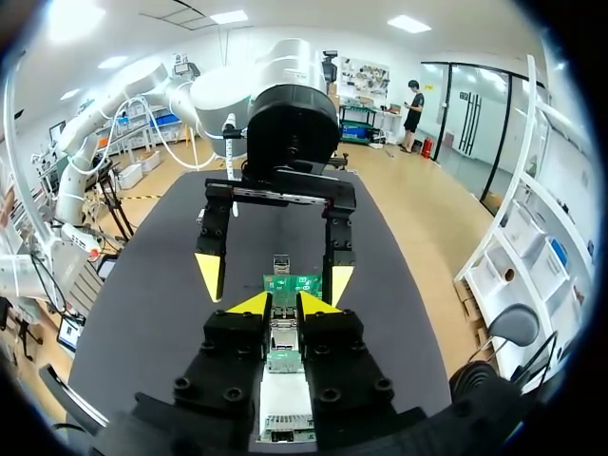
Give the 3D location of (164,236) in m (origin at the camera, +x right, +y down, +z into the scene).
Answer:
(-0.316, 0.035, 0.428)

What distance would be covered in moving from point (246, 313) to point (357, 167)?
2749mm

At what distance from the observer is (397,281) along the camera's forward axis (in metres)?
0.34

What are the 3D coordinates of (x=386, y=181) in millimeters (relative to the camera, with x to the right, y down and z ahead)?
(1173, -498, 2271)

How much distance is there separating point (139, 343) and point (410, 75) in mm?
5056

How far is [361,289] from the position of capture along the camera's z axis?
0.33m

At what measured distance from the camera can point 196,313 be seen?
0.28m

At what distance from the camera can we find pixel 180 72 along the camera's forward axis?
8.456ft

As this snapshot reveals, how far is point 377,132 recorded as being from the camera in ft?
11.02

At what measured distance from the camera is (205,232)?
145 mm

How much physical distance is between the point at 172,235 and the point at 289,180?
400mm

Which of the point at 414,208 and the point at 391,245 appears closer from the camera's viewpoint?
the point at 391,245

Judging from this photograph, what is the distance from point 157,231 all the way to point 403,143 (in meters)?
4.45

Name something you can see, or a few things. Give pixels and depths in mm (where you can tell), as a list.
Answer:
- silver optical module [282,340]
- green card [290,283]: 186 mm

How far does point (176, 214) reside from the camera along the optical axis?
0.50m

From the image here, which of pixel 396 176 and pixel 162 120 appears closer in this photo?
pixel 396 176

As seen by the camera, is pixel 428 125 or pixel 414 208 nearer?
pixel 414 208

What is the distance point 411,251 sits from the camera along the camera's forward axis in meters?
1.38
